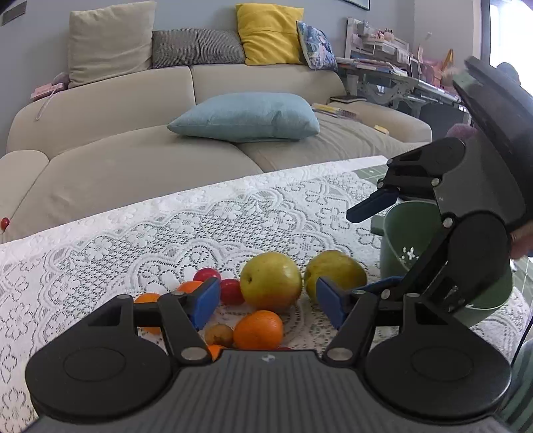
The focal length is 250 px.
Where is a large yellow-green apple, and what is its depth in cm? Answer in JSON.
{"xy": [270, 278], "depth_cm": 22.7}
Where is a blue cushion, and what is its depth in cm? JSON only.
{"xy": [252, 116], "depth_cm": 66.9}
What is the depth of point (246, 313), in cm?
25.5
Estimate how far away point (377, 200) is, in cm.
21.0
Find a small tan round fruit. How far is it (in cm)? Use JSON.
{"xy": [219, 334], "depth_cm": 20.6}
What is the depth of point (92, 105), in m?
0.802
